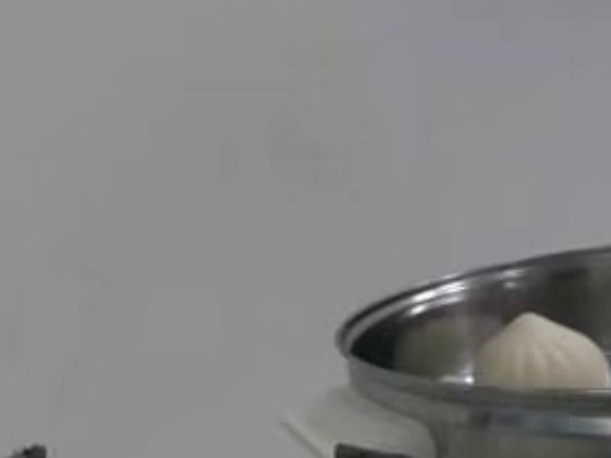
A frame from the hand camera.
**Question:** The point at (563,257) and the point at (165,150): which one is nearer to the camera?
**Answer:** Looks like the point at (563,257).

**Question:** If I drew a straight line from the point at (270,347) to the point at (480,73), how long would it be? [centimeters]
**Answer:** Looks like 30.0 cm.

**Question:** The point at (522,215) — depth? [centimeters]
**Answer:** It's 70.0 cm away.

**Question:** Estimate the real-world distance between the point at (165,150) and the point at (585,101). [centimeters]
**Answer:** Around 37.4 cm.

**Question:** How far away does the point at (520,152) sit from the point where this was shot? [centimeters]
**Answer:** 69.5 cm or so.

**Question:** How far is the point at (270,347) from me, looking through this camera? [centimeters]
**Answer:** 65.1 cm, roughly.

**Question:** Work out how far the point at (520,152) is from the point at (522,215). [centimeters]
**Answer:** About 5.6 cm, straight-line.

